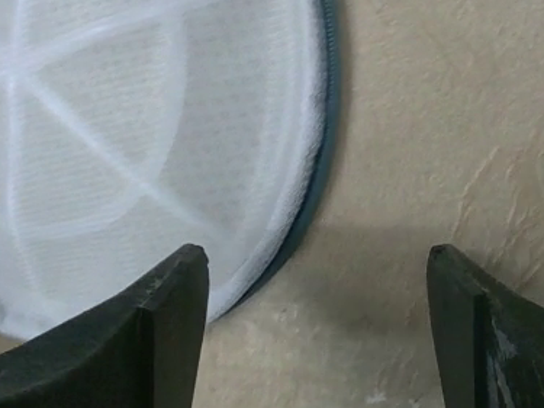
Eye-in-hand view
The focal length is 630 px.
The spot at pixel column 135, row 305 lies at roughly 106 mm from the camera.
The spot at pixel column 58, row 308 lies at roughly 199 mm from the camera.
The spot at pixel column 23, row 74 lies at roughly 189 mm from the camera.
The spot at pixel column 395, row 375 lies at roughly 161 mm from the camera.
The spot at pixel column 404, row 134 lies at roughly 149 mm from the camera.
